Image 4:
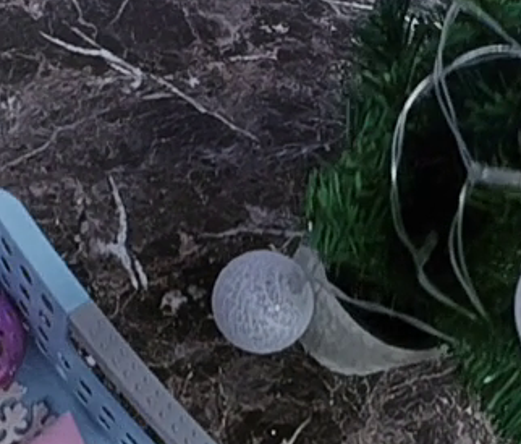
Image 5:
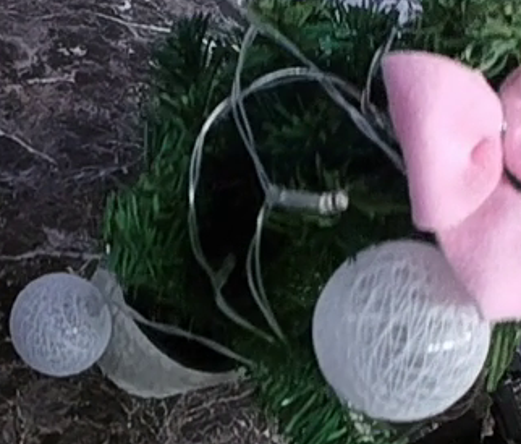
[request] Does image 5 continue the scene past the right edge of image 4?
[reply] yes
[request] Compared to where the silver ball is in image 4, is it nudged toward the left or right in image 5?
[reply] left
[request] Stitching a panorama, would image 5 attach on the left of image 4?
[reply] no
